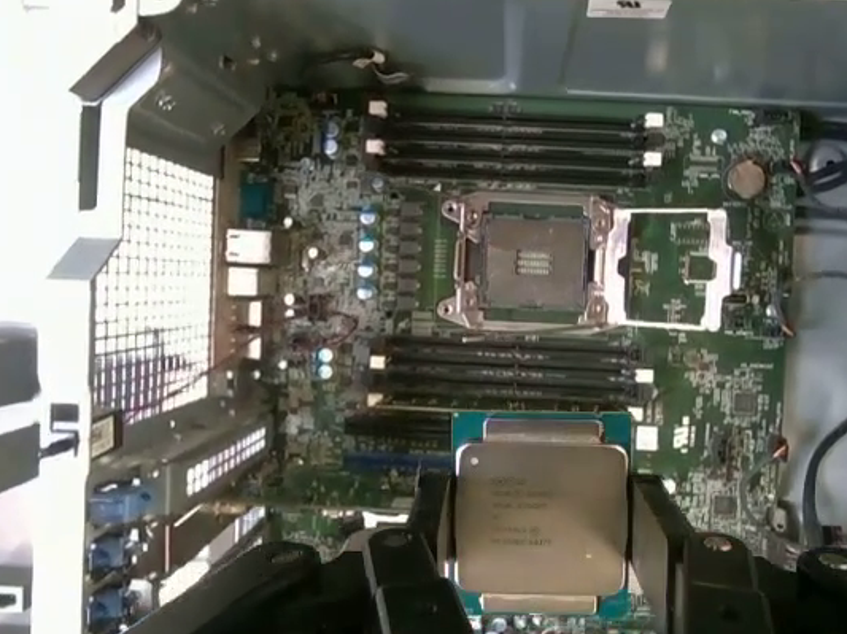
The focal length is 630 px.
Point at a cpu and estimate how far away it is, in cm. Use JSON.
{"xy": [542, 517], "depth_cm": 15.8}
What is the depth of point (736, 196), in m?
0.347
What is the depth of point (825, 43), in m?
0.259
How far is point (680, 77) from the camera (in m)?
0.312
